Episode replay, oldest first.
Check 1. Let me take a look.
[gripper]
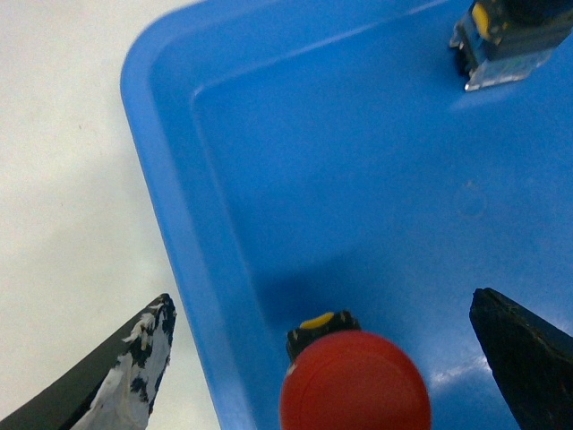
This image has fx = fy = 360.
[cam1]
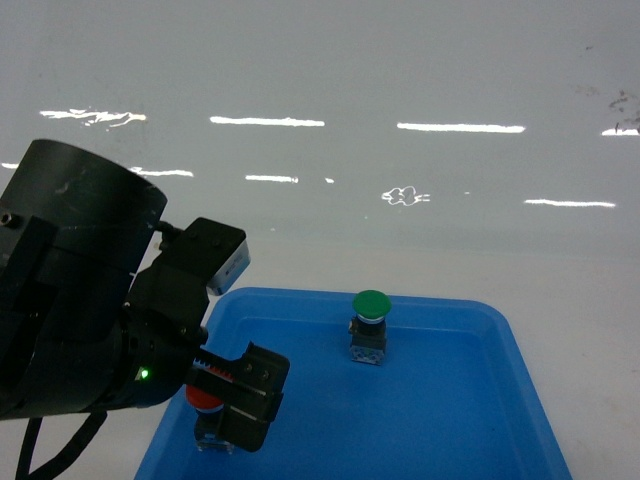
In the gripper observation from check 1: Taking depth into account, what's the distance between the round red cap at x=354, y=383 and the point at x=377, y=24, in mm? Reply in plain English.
Roughly 181 mm in a straight line.

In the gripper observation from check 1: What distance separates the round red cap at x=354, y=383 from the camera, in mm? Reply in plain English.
It's 81 mm away.

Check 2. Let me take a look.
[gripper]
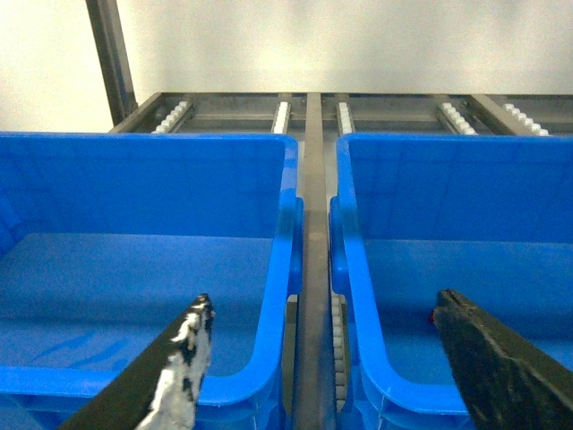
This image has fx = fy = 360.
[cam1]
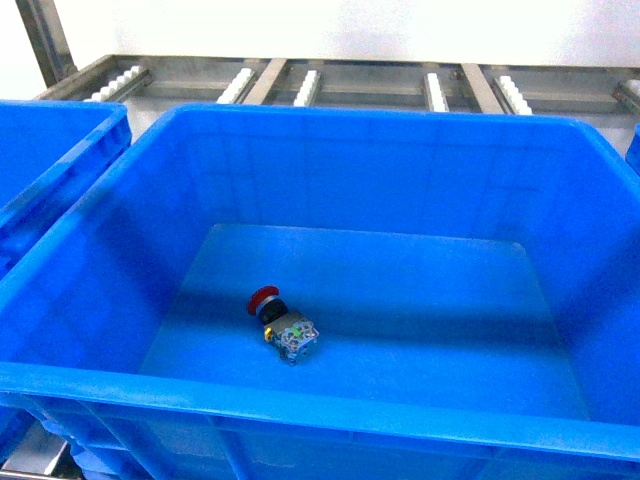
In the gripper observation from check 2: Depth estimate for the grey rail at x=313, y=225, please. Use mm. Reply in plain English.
Roughly 522 mm from the viewpoint.

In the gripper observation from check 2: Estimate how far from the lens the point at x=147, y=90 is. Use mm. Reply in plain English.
It's roughly 1023 mm from the lens.

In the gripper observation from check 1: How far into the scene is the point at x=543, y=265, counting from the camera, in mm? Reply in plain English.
Somewhere near 163 mm.

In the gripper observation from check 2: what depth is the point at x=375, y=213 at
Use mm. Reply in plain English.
The point at x=375, y=213 sits about 488 mm away.

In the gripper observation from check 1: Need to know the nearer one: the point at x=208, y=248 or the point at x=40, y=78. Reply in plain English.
The point at x=208, y=248, I think.

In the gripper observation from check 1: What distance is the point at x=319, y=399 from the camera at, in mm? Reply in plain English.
81 mm, roughly.

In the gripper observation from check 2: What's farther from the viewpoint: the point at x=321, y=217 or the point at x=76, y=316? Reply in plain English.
Farther: the point at x=321, y=217

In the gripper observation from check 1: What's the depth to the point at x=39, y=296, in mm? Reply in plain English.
Depth: 173 mm.

